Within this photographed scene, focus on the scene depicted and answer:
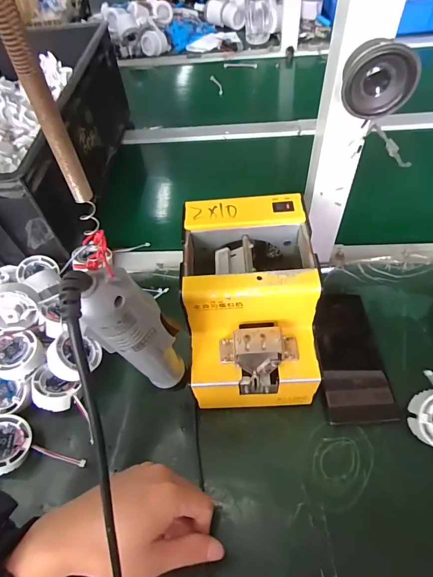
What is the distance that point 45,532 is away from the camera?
267 millimetres

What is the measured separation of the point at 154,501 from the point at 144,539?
0.03 meters

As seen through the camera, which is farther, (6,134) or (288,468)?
(6,134)

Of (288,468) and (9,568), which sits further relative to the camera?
(288,468)

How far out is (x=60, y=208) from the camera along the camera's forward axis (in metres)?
0.49

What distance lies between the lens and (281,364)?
338 mm

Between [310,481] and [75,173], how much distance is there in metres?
0.34

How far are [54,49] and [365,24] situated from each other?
2.133 ft

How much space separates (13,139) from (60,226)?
241 mm

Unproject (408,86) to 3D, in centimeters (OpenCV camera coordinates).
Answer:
(14.8, -15.6, 27.7)

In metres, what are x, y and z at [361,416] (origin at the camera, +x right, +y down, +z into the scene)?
(0.152, 0.135, 0.377)

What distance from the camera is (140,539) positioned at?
26.4 centimetres

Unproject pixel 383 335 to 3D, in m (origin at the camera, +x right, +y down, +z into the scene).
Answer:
(0.202, 0.056, 0.434)

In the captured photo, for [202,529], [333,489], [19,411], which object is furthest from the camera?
[19,411]

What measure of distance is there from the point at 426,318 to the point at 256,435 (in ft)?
0.84

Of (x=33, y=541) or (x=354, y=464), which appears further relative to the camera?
(x=354, y=464)

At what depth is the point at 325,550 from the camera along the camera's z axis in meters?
0.32

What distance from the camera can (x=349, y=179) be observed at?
380mm

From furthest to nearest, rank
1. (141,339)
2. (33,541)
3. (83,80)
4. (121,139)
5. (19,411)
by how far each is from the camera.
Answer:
(121,139) → (83,80) → (19,411) → (33,541) → (141,339)

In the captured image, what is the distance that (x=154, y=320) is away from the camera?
0.774ft

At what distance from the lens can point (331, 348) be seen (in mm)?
440

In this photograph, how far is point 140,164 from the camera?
2.925 feet

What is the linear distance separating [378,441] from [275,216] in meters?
0.25
